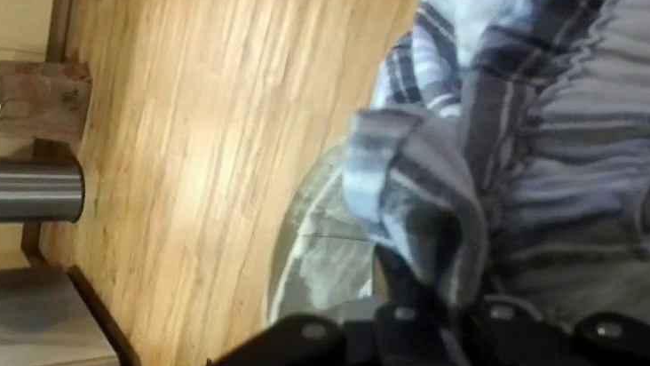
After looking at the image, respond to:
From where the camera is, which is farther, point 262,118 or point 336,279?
point 262,118

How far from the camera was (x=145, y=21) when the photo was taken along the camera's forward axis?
2.154m

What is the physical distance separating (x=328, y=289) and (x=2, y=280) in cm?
241.4

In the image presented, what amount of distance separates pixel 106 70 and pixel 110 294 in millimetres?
812

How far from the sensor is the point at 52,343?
6.981 ft

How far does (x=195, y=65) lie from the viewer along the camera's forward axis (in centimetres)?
191.4

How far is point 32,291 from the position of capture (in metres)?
2.403

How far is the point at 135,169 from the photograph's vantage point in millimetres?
2186

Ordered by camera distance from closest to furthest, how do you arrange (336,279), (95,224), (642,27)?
1. (642,27)
2. (336,279)
3. (95,224)

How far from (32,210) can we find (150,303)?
0.672 metres

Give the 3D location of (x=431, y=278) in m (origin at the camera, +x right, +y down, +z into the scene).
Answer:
(0.023, 0.021, 0.141)

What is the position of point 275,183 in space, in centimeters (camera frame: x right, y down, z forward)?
(-12.5, 0.2, 164.2)

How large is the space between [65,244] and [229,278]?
116.7 cm

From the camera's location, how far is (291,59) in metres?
1.606

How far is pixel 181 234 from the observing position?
195.7 cm

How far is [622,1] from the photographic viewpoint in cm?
17.1

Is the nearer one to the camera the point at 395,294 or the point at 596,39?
the point at 395,294

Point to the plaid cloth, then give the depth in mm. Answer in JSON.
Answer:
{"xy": [556, 108], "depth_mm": 169}
